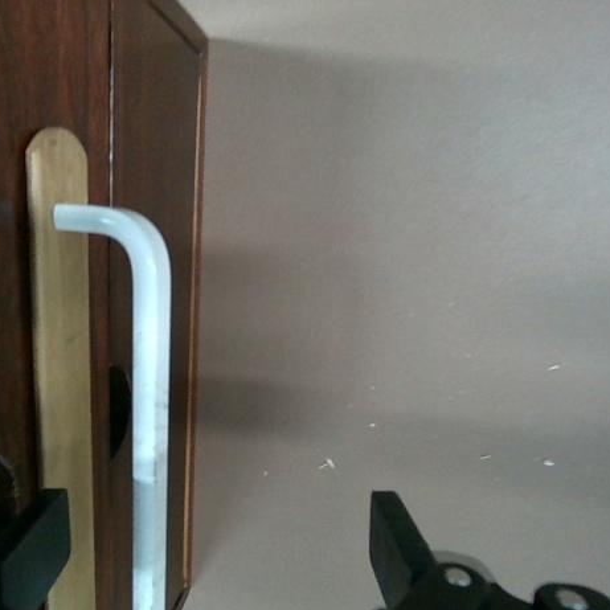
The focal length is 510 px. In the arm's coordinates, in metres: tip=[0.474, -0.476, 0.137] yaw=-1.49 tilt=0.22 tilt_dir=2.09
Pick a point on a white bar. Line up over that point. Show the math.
White bar: at (148, 410)
Where the gripper would land: (282, 386)
Error right in the picture ≈ -0.016 m
Error up in the picture ≈ 0.041 m (measured parallel to the ground, though from here the point appears below the landing spot)
Picture right, in the arm's axes = (cos(yaw), sin(yaw)) = (cos(-1.49), sin(-1.49)) = (0.081, -0.997)
Picture up, in the arm's axes = (-sin(yaw), cos(yaw)) = (0.997, 0.081)
Move = error right · picture right + error up · picture up = -0.016 · (0.081, -0.997) + 0.041 · (0.997, 0.081) = (0.040, 0.019) m
New position = tip + move = (0.474, -0.476) + (0.040, 0.019) = (0.514, -0.457) m
Length of the move = √(0.040² + 0.019²) = 0.044 m
Already lined up (within 0.02 m)? 0.044 ≥ 0.02, so no
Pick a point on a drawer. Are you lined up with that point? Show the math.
Drawer: at (69, 397)
Where the gripper would land: (282, 386)
Error right in the picture ≈ -0.044 m
Error up in the picture ≈ 0.042 m (measured parallel to the ground, though from here the point appears below the landing spot)
Picture right, in the arm's axes = (cos(yaw), sin(yaw)) = (cos(-1.49), sin(-1.49)) = (0.081, -0.997)
Picture up, in the arm's axes = (-sin(yaw), cos(yaw)) = (0.997, 0.081)
Move = error right · picture right + error up · picture up = -0.044 · (0.081, -0.997) + 0.042 · (0.997, 0.081) = (0.038, 0.047) m
New position = tip + move = (0.474, -0.476) + (0.038, 0.047) = (0.512, -0.429) m
Length of the move = √(0.038² + 0.047²) = 0.060 m
Lined up (within 0.02 m)? 0.060 ≥ 0.02, so no
